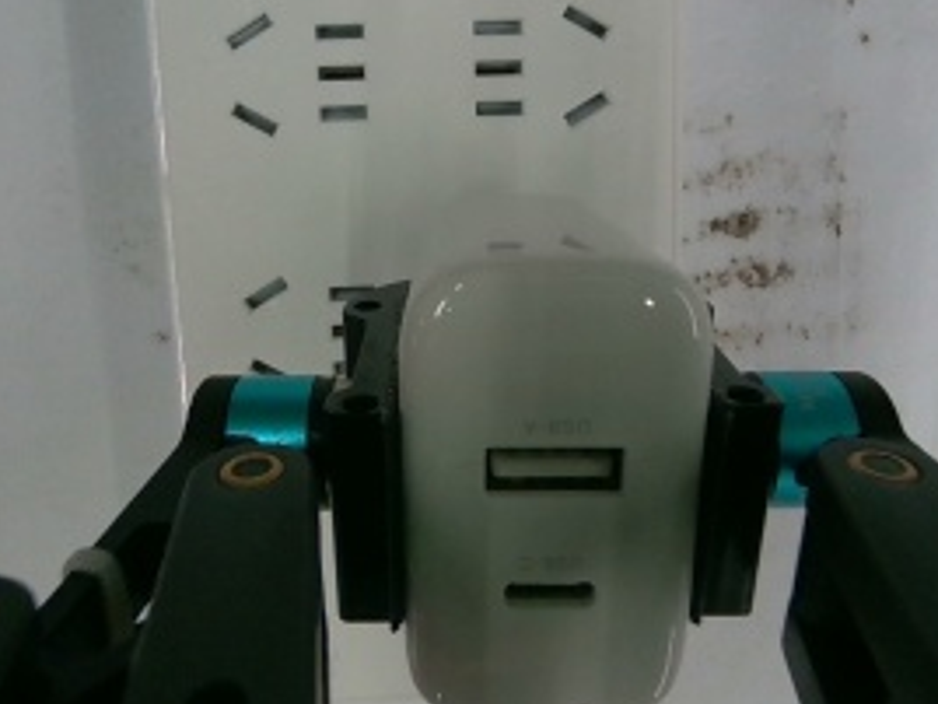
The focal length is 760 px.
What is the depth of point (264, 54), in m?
0.12
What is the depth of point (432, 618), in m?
0.08
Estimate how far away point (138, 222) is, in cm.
15.2
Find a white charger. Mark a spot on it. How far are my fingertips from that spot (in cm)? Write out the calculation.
Where the fingertips would meet: pixel (500, 344), depth ≈ 11.2 cm
White charger: pixel (558, 341), depth ≈ 7.3 cm
Ahead = object depth - fingertip depth = 7.3 - 11.2 = -3.9 cm
Right of the fingertips ≈ 0.2 cm
Down from the fingertips ≈ -0.3 cm
Straight-line distance = √(ahead² + right² + down²) = √((-3.9)² + 0.2² + (-0.3)²) = 3.9 cm
